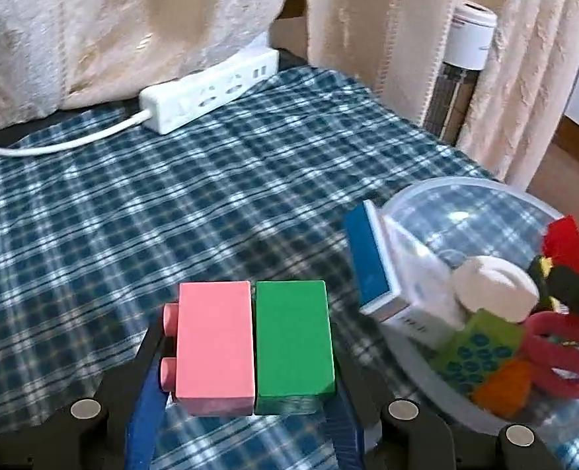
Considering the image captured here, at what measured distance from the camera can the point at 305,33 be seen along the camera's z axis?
53.4 cm

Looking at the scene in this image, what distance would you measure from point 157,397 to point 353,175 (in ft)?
0.982

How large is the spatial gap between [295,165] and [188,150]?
0.332 ft

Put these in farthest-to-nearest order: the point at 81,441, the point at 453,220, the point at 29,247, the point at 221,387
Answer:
the point at 453,220, the point at 29,247, the point at 221,387, the point at 81,441

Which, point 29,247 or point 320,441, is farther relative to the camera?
point 29,247

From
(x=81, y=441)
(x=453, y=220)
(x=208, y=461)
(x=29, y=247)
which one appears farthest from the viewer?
(x=453, y=220)

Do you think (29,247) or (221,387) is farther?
(29,247)

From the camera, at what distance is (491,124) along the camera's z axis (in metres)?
1.090

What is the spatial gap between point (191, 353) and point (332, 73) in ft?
1.521

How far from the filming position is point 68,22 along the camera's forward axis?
305 millimetres

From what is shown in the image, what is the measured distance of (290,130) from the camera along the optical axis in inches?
16.14

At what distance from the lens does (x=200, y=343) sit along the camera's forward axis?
0.095 m

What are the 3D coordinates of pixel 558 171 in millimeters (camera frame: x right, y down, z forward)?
(1488, -332, 1865)

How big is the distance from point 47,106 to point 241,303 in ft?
1.268

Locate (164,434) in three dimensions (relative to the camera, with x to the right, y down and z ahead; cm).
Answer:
(-6.4, 10.8, 19.2)

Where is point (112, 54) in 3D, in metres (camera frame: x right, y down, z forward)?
(-0.191, -0.200, 0.385)

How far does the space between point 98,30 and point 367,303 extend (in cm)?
39.7

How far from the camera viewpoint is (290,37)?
21.64 inches

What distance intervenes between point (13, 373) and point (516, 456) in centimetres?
25.6

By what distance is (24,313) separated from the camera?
22.9 centimetres

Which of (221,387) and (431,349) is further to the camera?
(431,349)

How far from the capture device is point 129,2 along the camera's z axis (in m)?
0.380

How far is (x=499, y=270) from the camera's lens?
0.266 metres
